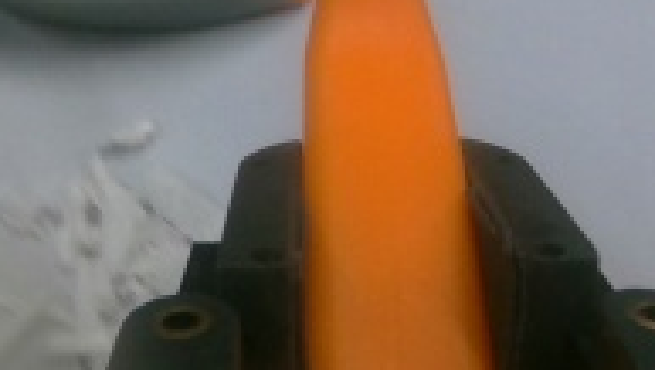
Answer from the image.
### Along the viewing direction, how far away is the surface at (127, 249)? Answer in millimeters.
247 mm

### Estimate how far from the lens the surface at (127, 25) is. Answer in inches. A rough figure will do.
12 in

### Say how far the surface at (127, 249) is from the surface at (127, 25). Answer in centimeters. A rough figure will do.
11 cm

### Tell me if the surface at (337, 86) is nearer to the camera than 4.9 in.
yes

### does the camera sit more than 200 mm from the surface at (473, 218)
no

